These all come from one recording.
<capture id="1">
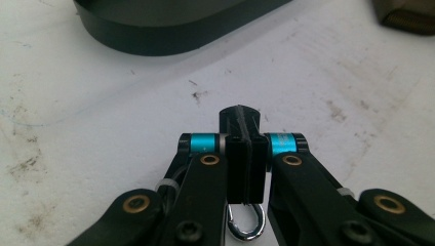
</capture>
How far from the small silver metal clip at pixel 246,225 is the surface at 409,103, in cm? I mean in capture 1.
approximately 19.4 cm

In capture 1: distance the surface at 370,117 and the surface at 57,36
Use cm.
approximately 28.3 cm

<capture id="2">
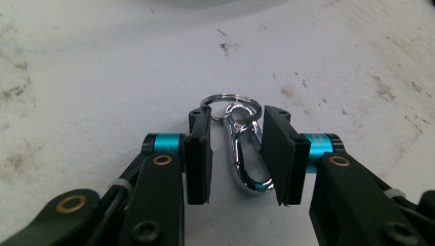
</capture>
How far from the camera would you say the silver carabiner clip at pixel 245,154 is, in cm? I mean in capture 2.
approximately 10.2 cm

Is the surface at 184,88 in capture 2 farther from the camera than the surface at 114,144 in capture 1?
no

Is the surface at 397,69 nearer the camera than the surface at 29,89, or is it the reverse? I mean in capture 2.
the surface at 29,89

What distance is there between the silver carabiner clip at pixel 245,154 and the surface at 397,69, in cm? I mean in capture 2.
approximately 15.4 cm

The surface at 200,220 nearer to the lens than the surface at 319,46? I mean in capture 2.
yes

